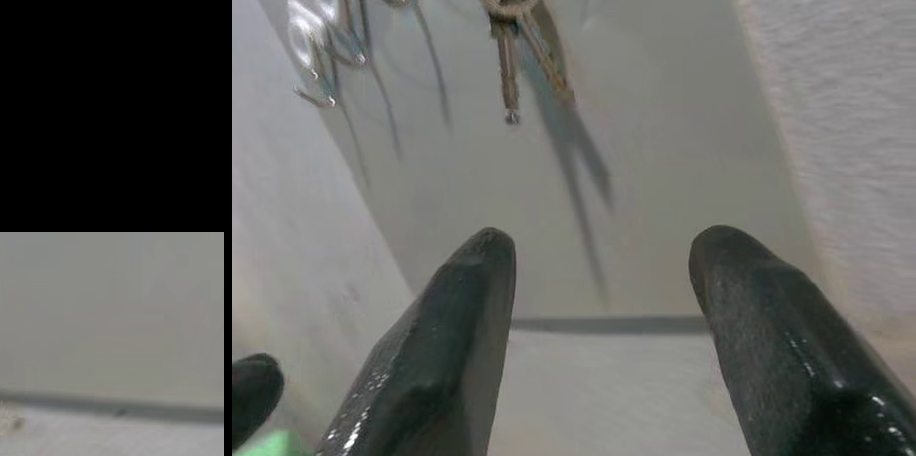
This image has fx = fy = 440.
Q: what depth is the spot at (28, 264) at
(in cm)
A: 20.7
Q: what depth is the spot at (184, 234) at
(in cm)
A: 21.1
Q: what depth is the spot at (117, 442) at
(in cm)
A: 24.5
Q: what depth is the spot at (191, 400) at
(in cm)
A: 24.1
